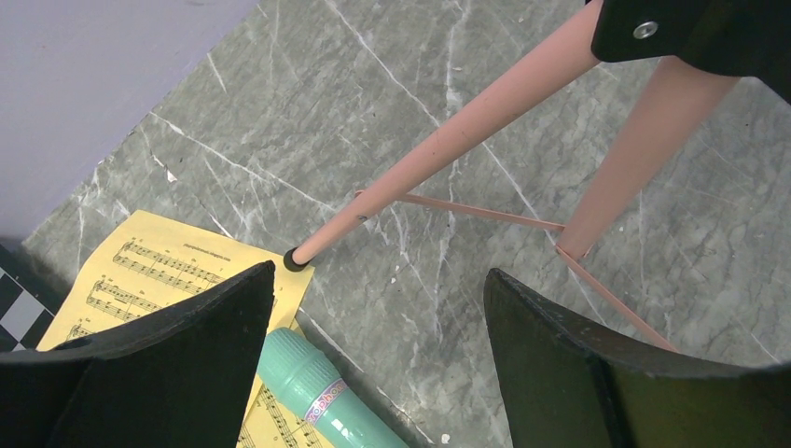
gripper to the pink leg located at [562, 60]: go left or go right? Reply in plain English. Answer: With respect to the fingers, the pink leg located at [562, 60] is located on the right.
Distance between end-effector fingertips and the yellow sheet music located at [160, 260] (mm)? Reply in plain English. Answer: The yellow sheet music located at [160, 260] lies roughly 301 mm from the fingertips.
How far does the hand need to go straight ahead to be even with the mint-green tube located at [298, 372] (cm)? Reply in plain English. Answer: The axial distance from the jaws to the mint-green tube located at [298, 372] is 1.7 cm.
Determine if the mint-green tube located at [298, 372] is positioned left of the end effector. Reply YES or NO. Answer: YES.
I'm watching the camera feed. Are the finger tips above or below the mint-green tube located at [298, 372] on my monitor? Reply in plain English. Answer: In the image, the finger tips are above the mint-green tube located at [298, 372].
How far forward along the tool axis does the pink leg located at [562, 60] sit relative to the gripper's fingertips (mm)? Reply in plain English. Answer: In the pointing direction, the distance still to close between the jaws and the pink leg located at [562, 60] is 14 mm.
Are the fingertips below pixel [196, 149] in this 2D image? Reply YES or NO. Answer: YES.
